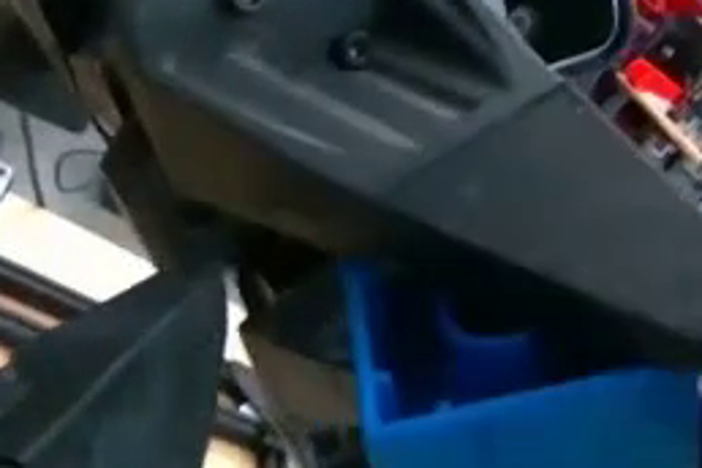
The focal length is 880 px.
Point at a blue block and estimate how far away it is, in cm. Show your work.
Location: (512, 439)
Edges: (359, 409), (681, 373)
Span in the image = √((681 − 359)² + (409 − 373)²) = 324 px
True span ≈ 3.3 cm
Depth = focal length × true span / span in the image = 880 × 3.3 / 324 = 9.0 cm
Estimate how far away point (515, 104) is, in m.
0.106
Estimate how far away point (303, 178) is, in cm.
10.7
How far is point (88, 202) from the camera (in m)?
2.414
